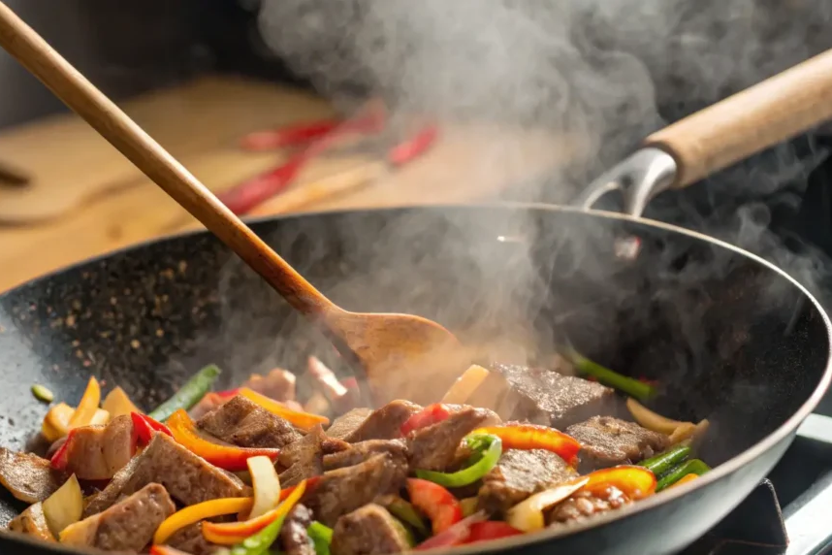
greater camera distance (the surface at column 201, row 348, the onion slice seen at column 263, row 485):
The surface at column 201, row 348.
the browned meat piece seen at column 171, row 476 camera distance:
0.579 m.
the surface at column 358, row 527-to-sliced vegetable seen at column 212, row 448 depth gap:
0.087 m.
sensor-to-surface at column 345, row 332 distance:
0.646 m.
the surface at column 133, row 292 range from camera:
0.699 m.
